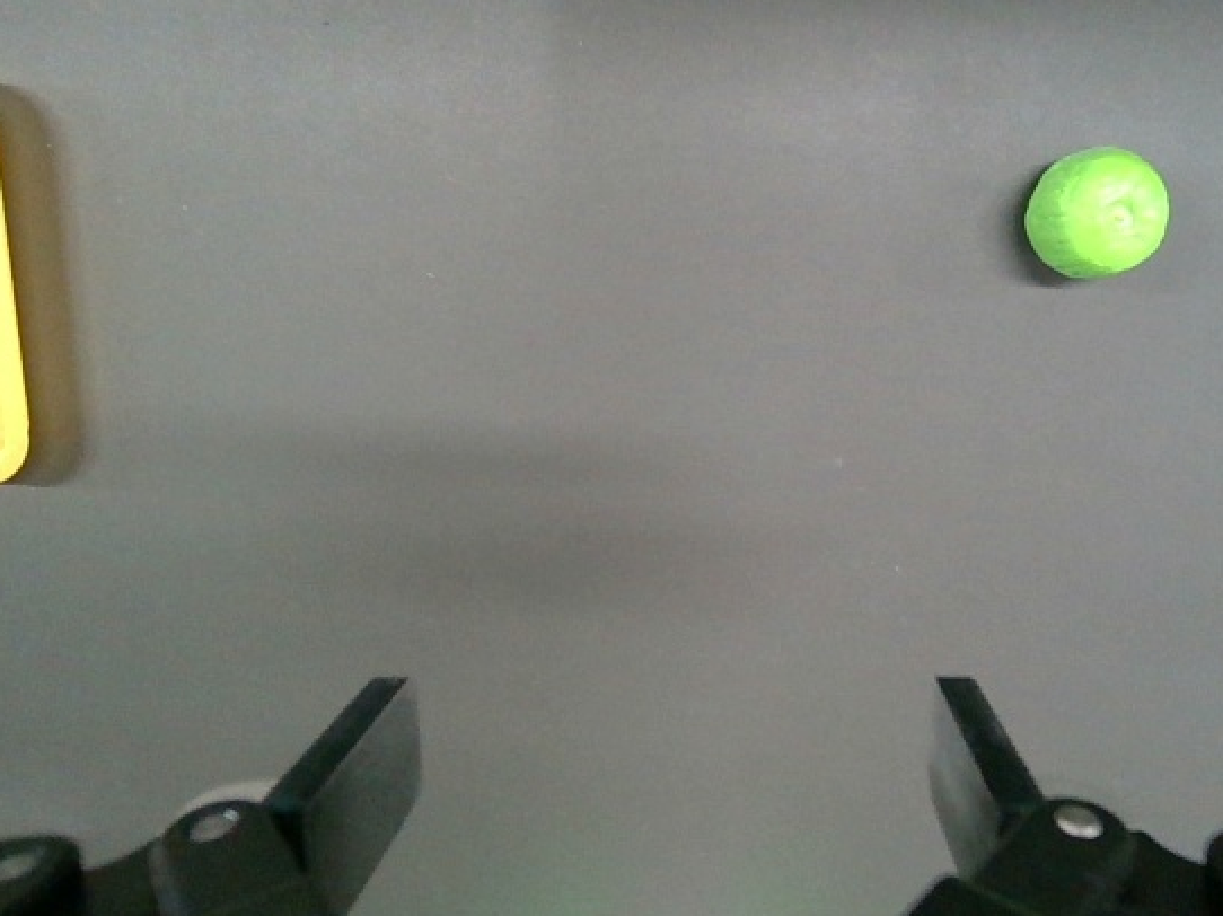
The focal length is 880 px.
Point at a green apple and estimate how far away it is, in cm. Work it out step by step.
Location: (1097, 215)
Opposite edges: (1025, 213), (1169, 213)
Size in the image = 1169 − 1025 = 144 px
Physical size ≈ 7.7 cm
Depth = focal length × physical size / size in the image = 880 × 7.7 / 144 = 47.1 cm
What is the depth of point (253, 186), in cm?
55.5
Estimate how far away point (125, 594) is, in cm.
61.8
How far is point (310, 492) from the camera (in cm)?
59.8
